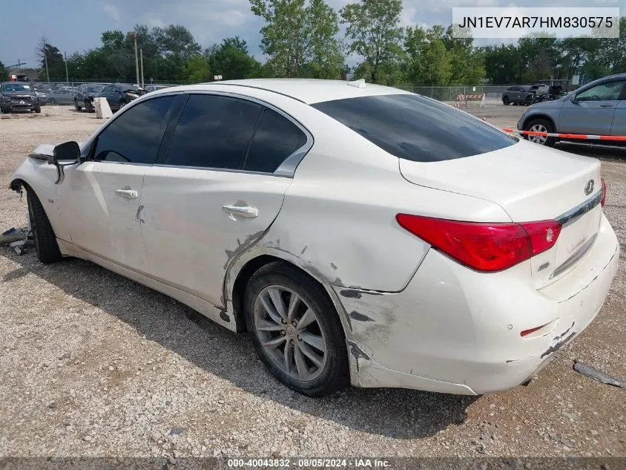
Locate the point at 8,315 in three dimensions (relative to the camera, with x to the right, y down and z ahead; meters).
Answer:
(-2.25, 0.59, 3.64)

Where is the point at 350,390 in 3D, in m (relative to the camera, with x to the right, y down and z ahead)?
(0.21, 0.87, 2.74)

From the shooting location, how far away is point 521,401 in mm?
2601

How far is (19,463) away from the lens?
224 centimetres

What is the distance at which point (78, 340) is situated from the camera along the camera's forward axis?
3284 mm

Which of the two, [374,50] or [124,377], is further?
[374,50]

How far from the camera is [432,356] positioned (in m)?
2.09

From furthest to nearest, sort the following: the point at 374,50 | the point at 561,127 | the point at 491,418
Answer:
1. the point at 374,50
2. the point at 561,127
3. the point at 491,418

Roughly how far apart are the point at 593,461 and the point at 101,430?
91.0 inches

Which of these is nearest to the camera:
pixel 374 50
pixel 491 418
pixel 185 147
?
pixel 491 418

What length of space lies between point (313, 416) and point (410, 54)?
55296mm

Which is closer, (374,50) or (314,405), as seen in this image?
(314,405)

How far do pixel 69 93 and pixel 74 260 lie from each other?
39.5 meters

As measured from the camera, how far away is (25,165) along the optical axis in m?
4.51

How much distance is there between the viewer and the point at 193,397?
2.69 m

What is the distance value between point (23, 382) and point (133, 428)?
87 centimetres

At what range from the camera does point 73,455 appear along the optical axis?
2.29m

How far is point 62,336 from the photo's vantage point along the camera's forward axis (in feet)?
10.9

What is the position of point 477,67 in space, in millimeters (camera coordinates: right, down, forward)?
(20122, -20443, 60265)

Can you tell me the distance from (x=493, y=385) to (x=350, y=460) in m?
0.73

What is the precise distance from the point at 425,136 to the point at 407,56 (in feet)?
176

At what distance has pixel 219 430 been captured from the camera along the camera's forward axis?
2.45 m

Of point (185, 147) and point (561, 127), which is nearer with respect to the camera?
point (185, 147)
